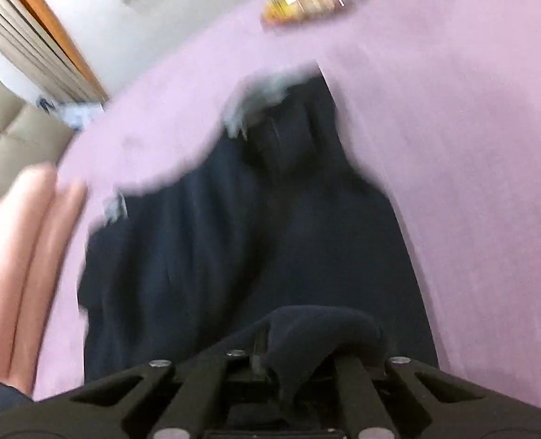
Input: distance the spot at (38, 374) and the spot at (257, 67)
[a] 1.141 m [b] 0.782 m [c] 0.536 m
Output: [b]
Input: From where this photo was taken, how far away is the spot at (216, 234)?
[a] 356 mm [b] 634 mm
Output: [a]
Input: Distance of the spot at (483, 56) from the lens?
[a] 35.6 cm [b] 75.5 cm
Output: [a]
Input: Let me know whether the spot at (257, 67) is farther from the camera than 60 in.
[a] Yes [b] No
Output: [b]
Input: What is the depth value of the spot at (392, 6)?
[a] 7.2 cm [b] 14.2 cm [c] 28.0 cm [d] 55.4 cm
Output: [d]
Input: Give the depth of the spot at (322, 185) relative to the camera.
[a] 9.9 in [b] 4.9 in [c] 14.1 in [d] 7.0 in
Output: [c]
